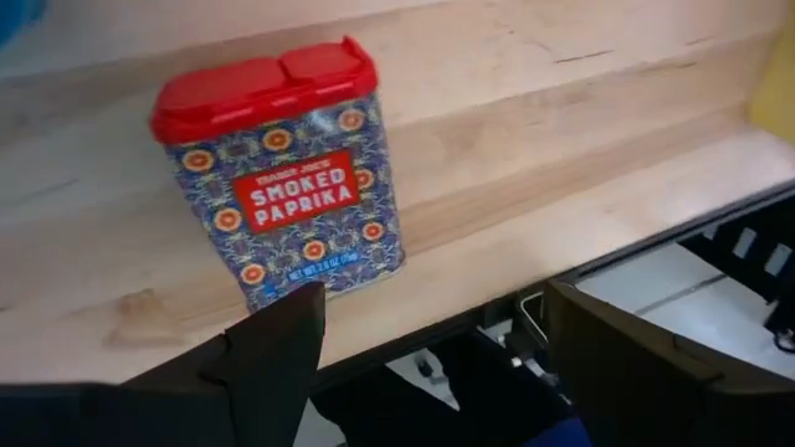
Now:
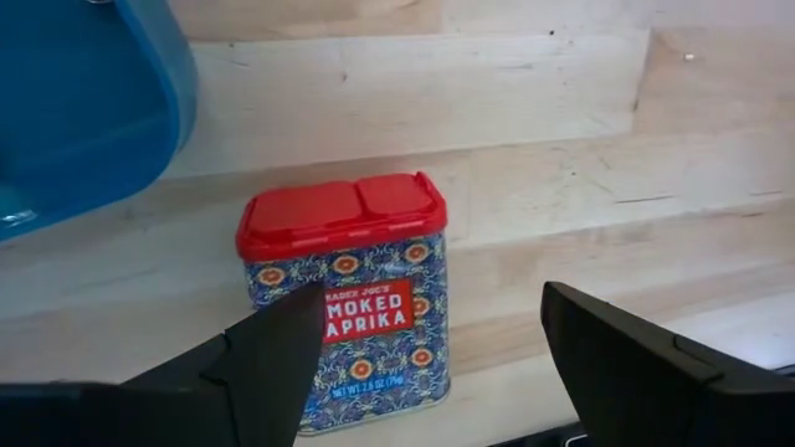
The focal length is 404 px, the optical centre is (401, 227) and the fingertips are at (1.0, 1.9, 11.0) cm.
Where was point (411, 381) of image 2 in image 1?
[366, 256]
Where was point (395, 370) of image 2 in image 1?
[348, 247]
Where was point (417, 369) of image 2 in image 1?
[370, 243]
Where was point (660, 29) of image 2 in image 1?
out of view
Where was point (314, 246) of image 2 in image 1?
[238, 120]
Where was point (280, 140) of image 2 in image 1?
[180, 14]
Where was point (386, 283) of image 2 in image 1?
[325, 158]
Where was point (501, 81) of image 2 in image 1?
out of view
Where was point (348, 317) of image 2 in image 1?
[291, 198]
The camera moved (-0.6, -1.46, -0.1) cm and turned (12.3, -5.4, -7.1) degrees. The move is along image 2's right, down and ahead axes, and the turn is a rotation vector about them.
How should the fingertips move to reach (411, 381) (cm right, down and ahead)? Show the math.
In image 1: (366, 256)
Lens distortion: small
With the camera's turn undone = (366, 256) rotated by (-12.3, 5.4, 7.1) degrees = (395, 343)
Disparity in y = 343 − 381 = -38 px
Pixels from centre = 343 − 227 = 116 px
Depth = (focal length × move down − pixels from centre × move ahead) / disparity = (404 × (-1.46) − 116 × (-0.1)) / (-38) = (-589.84 − (-11.6)) / (-38) = -578.24 / (-38) = 15.2 cm
Right of the camera = (x − centre x) × depth / focal length = (411 − 401) × 15.2 / 404 = 0.4 cm
Down from the camera = (y − centre y) × depth / focal length = (381 − 227) × 15.2 / 404 = 5.8 cm
Offset = (right, down, depth) − fingertips = (0.4, 5.8, 15.2) − (1.0, 1.9, 11.0) = (-0.6, 3.9, 4.2) cm
Between the fingers? no
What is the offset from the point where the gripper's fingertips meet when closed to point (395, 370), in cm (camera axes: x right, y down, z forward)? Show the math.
In image 1: (348, 247)
Lens distortion: small
With the camera's turn undone = (348, 247) rotated by (-12.3, 5.4, 7.1) degrees = (378, 331)
Disparity in y = 331 − 370 = -39 px
Pixels from centre = 331 − 227 = 104 px
Depth = (focal length × move down − pixels from centre × move ahead) / disparity = (404 × (-1.46) − 104 × (-0.1)) / (-39) = (-589.84 − (-10.4)) / (-39) = -579.44 / (-39) = 14.9 cm
Right of the camera = (x − centre x) × depth / focal length = (395 − 401) × 14.9 / 404 = -0.2 cm
Down from the camera = (y − centre y) × depth / focal length = (370 − 227) × 14.9 / 404 = 5.3 cm
Offset = (right, down, depth) − fingertips = (-0.2, 5.3, 14.9) − (1.0, 1.9, 11.0) = (-1.2, 3.4, 3.9) cm
Between the fingers? no
